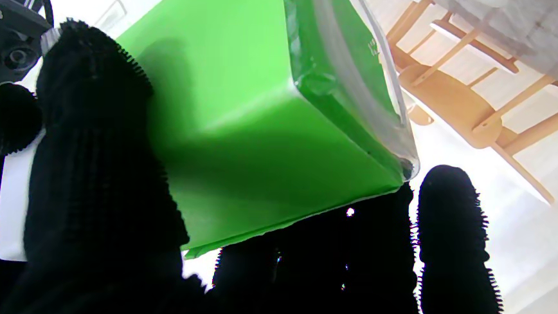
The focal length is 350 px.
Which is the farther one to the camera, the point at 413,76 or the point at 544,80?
the point at 413,76

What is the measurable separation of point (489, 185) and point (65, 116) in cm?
43.7

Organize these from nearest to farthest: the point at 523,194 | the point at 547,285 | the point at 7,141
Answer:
the point at 7,141 → the point at 547,285 → the point at 523,194

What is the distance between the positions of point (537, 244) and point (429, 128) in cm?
18.8

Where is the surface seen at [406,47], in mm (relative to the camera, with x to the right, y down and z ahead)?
(201, -170, 550)

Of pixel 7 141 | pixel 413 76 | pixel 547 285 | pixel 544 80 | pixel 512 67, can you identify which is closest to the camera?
pixel 7 141

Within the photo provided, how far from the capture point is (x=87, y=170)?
2.55 inches

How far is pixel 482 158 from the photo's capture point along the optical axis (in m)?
0.41

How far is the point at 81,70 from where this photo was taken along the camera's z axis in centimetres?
7.6

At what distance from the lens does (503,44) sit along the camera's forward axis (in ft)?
1.47

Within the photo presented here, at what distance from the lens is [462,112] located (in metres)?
0.45

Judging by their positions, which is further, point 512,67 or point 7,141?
point 512,67

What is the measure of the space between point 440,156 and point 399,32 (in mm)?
235

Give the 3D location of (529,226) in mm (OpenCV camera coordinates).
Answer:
(273, 75, 361)

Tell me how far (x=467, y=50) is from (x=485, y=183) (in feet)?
0.68

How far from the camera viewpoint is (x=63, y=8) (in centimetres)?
109.6

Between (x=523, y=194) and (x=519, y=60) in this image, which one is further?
(x=519, y=60)

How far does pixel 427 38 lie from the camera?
1.765 feet

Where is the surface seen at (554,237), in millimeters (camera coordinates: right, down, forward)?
(291, 84, 346)

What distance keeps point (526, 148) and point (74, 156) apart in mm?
465

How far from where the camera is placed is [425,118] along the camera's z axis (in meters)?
0.47

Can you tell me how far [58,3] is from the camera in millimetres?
1115

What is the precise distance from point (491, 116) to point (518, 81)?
0.06 metres
